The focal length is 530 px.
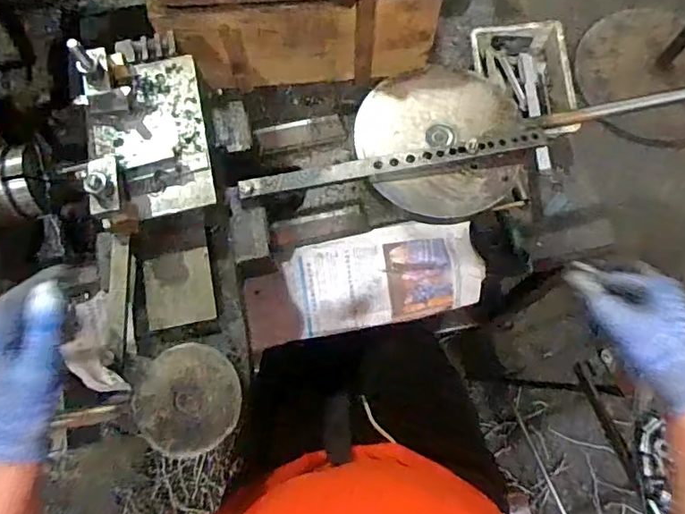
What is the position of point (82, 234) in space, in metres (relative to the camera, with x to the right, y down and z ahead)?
(-0.302, -0.026, 0.611)

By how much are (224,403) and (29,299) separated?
0.191 m

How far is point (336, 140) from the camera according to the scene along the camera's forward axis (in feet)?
2.094

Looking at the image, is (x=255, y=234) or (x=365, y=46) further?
(x=365, y=46)

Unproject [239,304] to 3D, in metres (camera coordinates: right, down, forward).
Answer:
(-0.106, 0.048, 0.541)

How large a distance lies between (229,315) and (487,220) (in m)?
0.364

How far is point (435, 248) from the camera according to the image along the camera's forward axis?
0.674 metres

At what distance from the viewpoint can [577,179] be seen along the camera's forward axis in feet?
5.347

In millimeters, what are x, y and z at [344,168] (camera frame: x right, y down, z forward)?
(2, -96, 575)

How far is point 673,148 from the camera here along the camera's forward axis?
1.472 metres

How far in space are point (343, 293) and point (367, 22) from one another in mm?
343

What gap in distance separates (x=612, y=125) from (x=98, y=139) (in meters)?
1.503

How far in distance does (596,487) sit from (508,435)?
0.228 meters

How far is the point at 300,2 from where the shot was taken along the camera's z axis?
625mm

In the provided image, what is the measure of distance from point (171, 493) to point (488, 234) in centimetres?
98.4

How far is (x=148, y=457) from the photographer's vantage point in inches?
51.30

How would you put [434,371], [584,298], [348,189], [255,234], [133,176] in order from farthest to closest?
[434,371]
[348,189]
[255,234]
[133,176]
[584,298]

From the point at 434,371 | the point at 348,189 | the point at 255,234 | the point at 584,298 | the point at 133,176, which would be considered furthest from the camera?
the point at 434,371

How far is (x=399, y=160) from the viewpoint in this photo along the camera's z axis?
0.576m

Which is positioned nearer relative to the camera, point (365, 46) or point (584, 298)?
point (584, 298)

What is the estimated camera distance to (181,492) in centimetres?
122.9

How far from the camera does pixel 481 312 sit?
4.465 ft

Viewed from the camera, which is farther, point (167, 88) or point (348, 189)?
point (348, 189)
